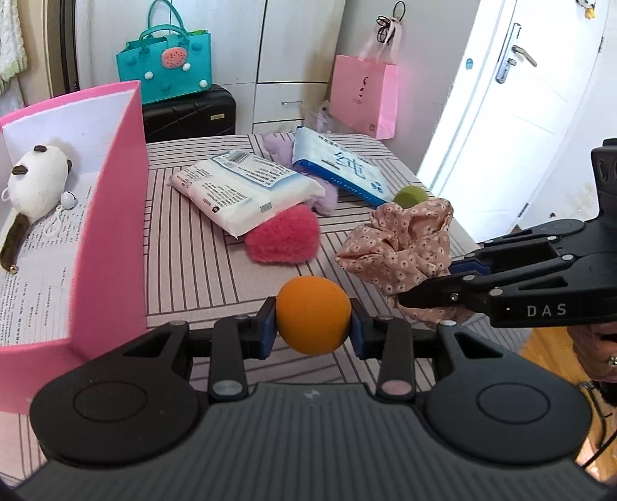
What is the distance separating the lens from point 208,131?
2.833ft

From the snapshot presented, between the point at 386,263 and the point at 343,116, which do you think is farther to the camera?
the point at 343,116

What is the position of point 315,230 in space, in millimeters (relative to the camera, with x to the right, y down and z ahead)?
(4, -6, 237)

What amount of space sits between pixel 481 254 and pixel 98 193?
0.24m

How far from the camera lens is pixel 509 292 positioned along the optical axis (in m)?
0.11

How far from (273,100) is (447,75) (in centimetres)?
74.2

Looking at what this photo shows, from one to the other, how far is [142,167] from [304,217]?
0.18 meters

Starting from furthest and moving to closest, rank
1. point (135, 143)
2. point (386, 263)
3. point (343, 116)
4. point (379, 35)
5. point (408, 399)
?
1. point (343, 116)
2. point (379, 35)
3. point (135, 143)
4. point (386, 263)
5. point (408, 399)

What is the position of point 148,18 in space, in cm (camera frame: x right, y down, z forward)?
(-53.4, -72.4, 62.1)

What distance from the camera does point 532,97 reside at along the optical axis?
2.378ft

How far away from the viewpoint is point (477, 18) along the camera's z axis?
19.14 inches

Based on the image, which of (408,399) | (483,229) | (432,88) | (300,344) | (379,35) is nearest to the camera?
(408,399)

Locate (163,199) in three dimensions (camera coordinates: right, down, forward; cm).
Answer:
(-15.3, -4.0, 27.1)

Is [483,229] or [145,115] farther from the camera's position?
[483,229]

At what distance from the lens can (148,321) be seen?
0.593 feet

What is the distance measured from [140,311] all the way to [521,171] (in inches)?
56.20

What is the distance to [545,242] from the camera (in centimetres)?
14.2

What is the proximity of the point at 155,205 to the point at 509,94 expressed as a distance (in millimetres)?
1027

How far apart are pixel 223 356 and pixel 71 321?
0.195 ft

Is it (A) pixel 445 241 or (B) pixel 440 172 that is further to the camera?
(B) pixel 440 172

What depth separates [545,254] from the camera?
0.14 m

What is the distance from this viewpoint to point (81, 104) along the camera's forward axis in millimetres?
211

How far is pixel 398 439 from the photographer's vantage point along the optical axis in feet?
0.14
